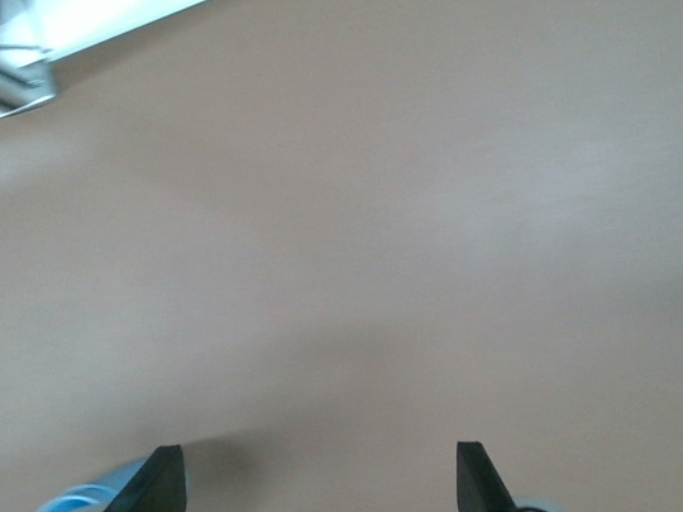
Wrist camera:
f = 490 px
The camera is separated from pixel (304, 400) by 48.1 centimeters.
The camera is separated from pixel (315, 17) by 48.5 centimeters.
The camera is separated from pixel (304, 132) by 48.5 centimeters.
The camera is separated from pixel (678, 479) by 42.8 centimeters.
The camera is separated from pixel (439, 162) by 46.6 centimeters.
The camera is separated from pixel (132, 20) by 50.9 centimeters.
